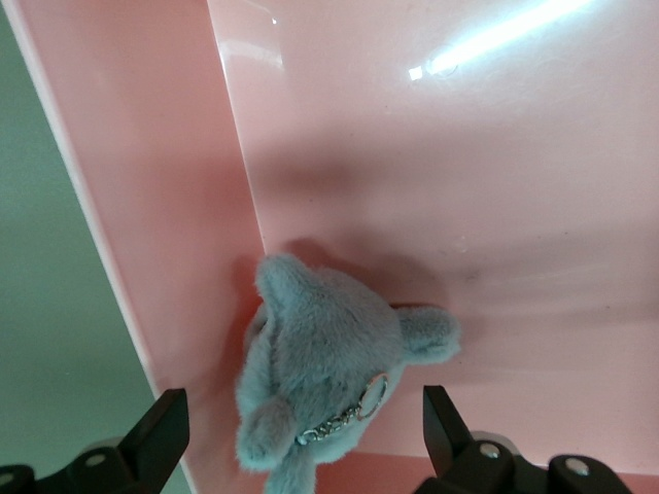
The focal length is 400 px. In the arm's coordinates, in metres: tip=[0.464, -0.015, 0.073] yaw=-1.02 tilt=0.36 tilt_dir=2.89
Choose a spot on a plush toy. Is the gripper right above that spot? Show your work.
Plush toy: pixel (327, 345)
Spot straight below the gripper: (307, 390)
Gap right in the image ~ 0.006 m
Gap up in the image ~ 0.014 m
Image right, in the arm's axes = (cos(yaw), sin(yaw)) = (cos(-1.02), sin(-1.02)) = (0.523, -0.852)
Image up, in the arm's axes = (-sin(yaw), cos(yaw)) = (0.852, 0.523)
Move = gap right * image right + gap up * image up = 0.006 * (0.523, -0.852) + 0.014 * (0.852, 0.523) = (0.015, 0.002) m
New position = tip + move = (0.464, -0.015) + (0.015, 0.002) = (0.479, -0.013) m
Length of the move = sqrt(0.015**2 + 0.002**2) = 0.015 m
Lined up (within 0.02 m)? 0.015 < 0.02, so yes
